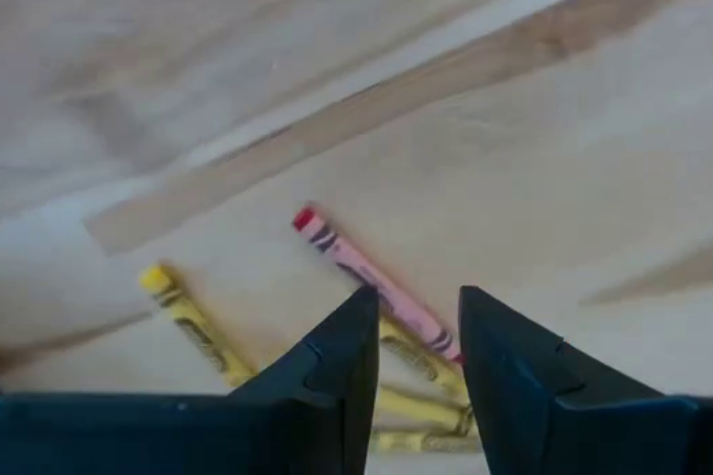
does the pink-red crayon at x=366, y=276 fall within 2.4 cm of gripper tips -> No.
